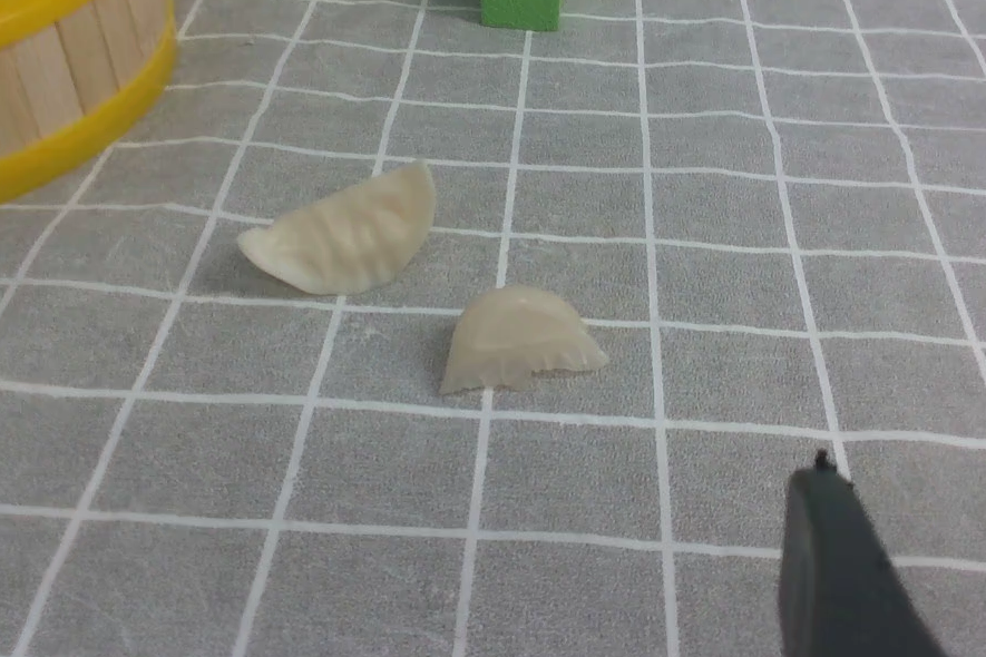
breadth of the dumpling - 0.041 m
